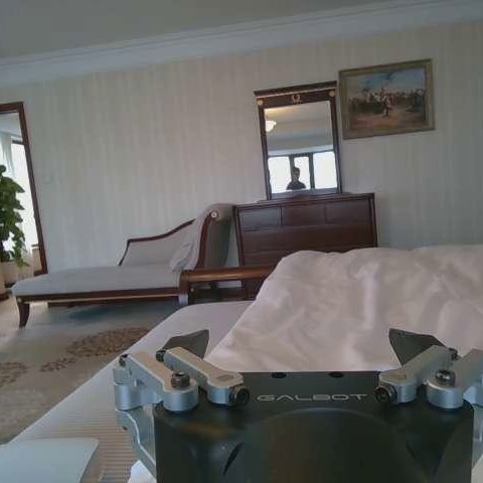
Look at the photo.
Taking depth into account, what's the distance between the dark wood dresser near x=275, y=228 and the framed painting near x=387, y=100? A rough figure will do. About 155 cm, straight-line.
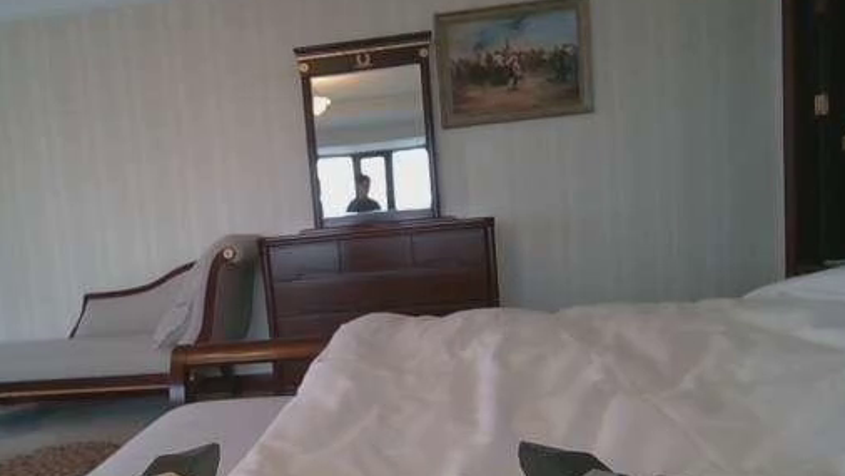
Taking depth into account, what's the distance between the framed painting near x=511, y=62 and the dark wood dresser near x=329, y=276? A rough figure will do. About 154 cm, straight-line.
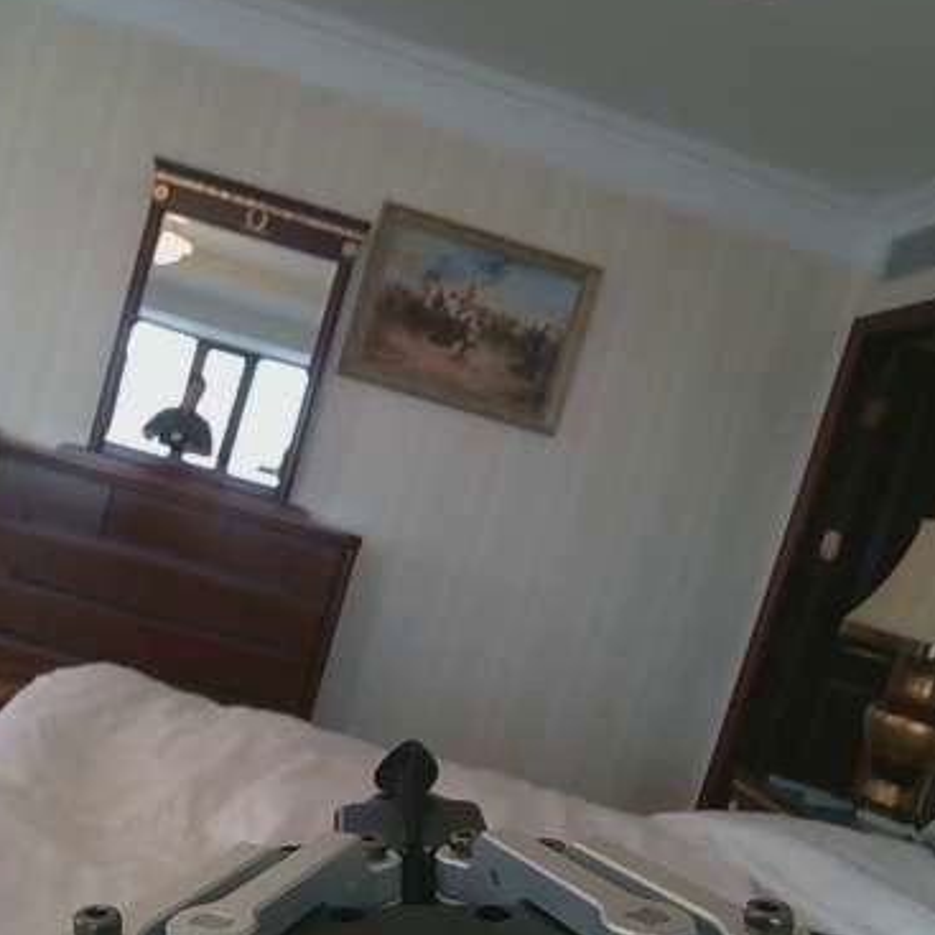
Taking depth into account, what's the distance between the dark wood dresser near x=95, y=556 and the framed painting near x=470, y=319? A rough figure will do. About 154 cm, straight-line.
